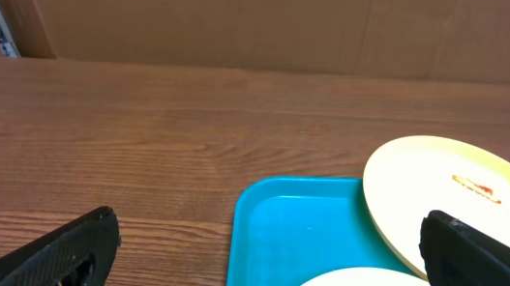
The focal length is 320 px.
Query: is the plate located at <429, 173> on the right of the claw? (Y/N)
Result: Y
Query: In the picture, would the tray located at <304, 232> be moved right or left to get to the plate located at <429, 173>?
Result: Right
Query: Would the gripper fingertips undershoot the tray located at <304, 232> given a forward move of 7 centimetres? (Y/N)
Result: Y
Query: Should the gripper go up or down in the frame to approach the tray located at <304, 232>?
Result: Down
Query: In the image, to move the tray located at <304, 232> to the plate located at <429, 173>, is the direction down or up?
Result: Up
